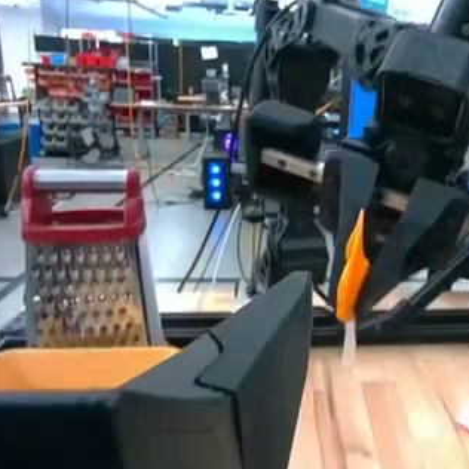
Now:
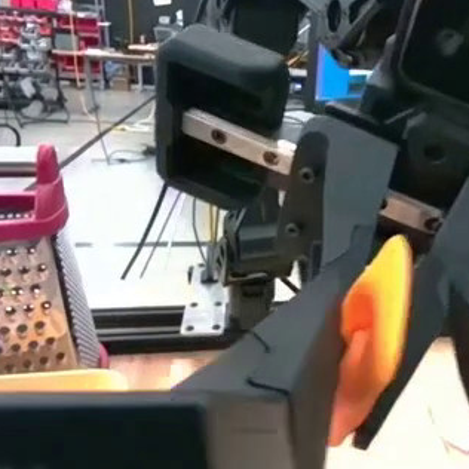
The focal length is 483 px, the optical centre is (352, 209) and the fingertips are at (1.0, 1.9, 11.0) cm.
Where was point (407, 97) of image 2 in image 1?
[388, 132]
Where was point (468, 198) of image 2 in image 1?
[419, 188]
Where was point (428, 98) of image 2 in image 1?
[399, 132]
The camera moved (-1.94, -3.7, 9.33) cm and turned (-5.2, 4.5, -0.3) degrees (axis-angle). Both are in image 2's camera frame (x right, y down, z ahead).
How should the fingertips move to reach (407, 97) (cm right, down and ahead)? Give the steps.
Match in image 1: (388, 132)
Lens distortion: small
Without the rotation = (388, 132) rotated by (5.2, -4.5, 0.3) degrees = (351, 87)
Parallax in x = 351 − 407 = -56 px
Pixels from centre = 351 − 352 = -1 px
Depth = (focal length × move right − pixels from centre × move ahead) ÷ parallax = (483 × (-1.94) − (-1) × 9.33) ÷ (-56) = (-937.02 − (-9.33)) ÷ (-56) = -927.69 ÷ (-56) = 16.6 cm
Right of the camera = (x − centre x) × depth ÷ focal length = (407 − 352) × 16.6 ÷ 483 = 1.9 cm
Down from the camera = (y − centre y) × depth ÷ focal length = (97 − 209) × 16.6 ÷ 483 = -3.8 cm
From the fingertips = (right, down, depth) − fingertips = (1.9, -3.8, 16.6) − (1.0, 1.9, 11.0) = (0.9, -5.7, 5.6) cm
If I closed now, would that point be between the fingertips? no
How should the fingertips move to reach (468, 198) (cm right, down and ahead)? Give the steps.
Match in image 1: (419, 188)
Lens distortion: small
Without the rotation = (419, 188) rotated by (5.2, -4.5, 0.3) degrees = (381, 144)
Parallax in x = 381 − 468 = -87 px
Pixels from centre = 381 − 352 = 29 px
Depth = (focal length × move right − pixels from centre × move ahead) ÷ parallax = (483 × (-1.94) − 29 × 9.33) ÷ (-87) = (-937.02 − 270.57) ÷ (-87) = -1207.59 ÷ (-87) = 13.9 cm
Right of the camera = (x − centre x) × depth ÷ focal length = (468 − 352) × 13.9 ÷ 483 = 3.3 cm
Down from the camera = (y − centre y) × depth ÷ focal length = (198 − 209) × 13.9 ÷ 483 = -0.3 cm
From the fingertips = (right, down, depth) − fingertips = (3.3, -0.3, 13.9) − (1.0, 1.9, 11.0) = (2.3, -2.2, 2.9) cm
If I closed now, would that point be between the fingertips? no
